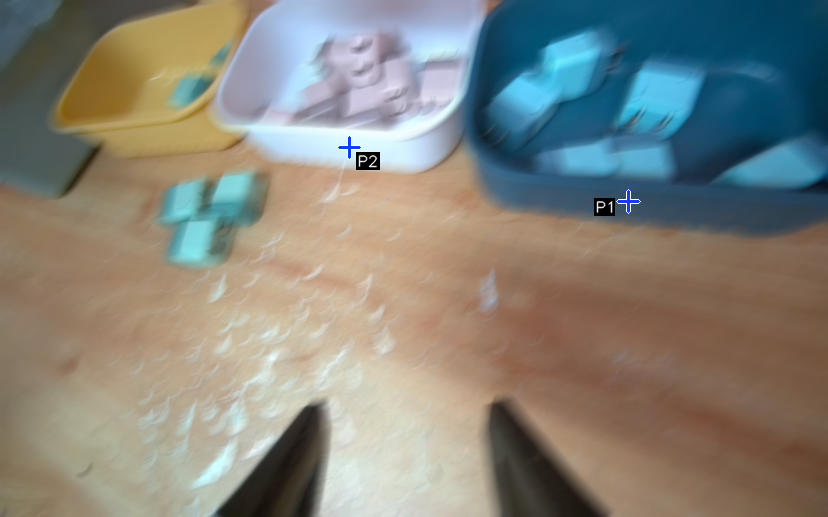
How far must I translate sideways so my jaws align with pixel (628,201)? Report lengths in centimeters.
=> 14.0 cm to the right
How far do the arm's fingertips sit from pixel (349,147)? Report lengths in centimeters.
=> 21.4 cm
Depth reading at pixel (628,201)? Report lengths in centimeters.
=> 18.4 cm
